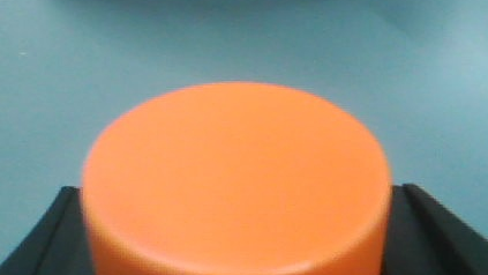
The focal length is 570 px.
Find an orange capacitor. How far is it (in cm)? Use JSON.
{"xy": [235, 197], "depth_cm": 8.1}
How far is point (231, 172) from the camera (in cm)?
8.5
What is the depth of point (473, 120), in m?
1.278
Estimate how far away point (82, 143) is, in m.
1.291
